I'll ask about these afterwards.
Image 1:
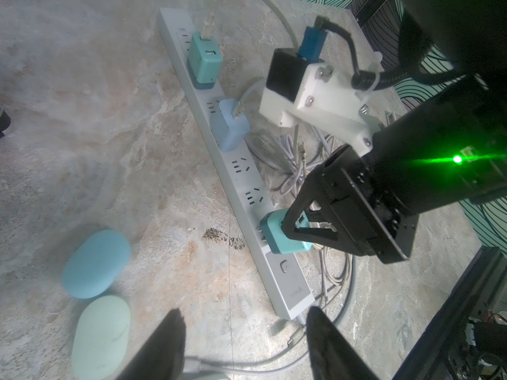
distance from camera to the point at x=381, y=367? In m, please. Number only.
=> 0.313
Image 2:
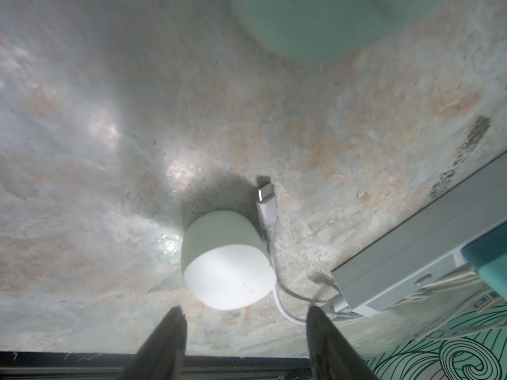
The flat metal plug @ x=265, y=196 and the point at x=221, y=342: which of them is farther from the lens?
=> point at x=221, y=342
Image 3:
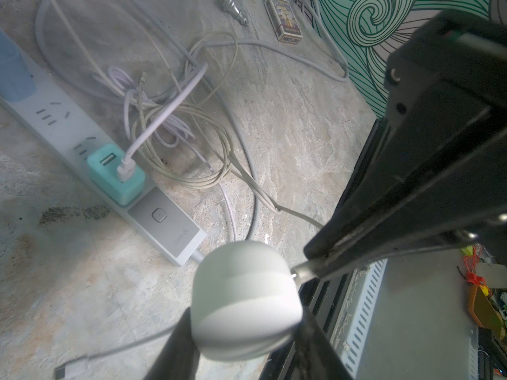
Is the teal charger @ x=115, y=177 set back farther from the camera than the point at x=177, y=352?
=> yes
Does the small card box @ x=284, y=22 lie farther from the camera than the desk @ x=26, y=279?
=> yes
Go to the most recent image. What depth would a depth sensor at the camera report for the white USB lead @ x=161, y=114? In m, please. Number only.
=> 0.152
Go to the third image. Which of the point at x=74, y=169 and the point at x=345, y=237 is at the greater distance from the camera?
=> point at x=74, y=169
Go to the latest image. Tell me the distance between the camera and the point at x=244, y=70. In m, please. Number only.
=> 0.383
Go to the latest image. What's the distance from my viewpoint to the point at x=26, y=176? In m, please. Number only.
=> 0.196
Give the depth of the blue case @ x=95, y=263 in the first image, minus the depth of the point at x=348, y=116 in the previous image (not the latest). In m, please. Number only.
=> 0.089
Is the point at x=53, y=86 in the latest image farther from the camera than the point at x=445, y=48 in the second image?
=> yes
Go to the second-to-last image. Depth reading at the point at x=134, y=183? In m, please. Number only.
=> 0.088
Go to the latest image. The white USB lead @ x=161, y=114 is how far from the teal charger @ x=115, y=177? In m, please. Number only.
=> 0.065
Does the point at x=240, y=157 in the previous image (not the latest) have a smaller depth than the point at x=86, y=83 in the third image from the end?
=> yes
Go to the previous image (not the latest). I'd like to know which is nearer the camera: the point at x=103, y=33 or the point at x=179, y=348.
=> point at x=103, y=33
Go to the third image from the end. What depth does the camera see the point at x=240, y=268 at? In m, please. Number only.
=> 0.268
